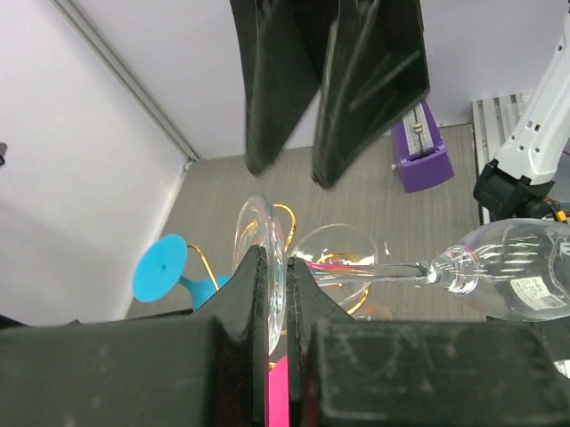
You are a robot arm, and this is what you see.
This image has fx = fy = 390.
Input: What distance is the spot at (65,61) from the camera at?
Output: The depth is 77.7 cm.
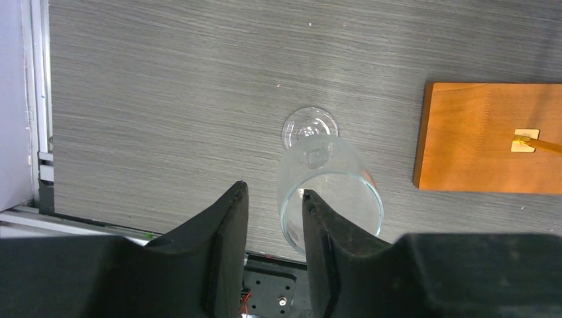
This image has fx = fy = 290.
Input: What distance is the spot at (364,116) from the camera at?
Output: The depth is 33.0 cm.
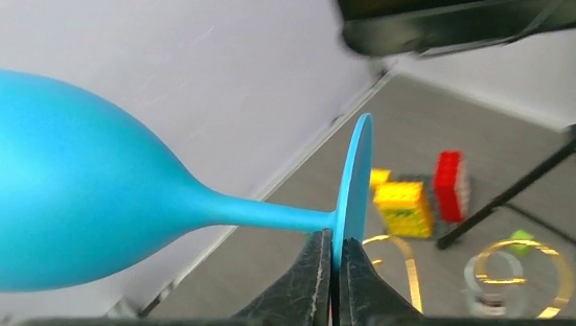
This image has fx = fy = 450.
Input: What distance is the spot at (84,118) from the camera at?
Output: The depth is 15.2 cm.
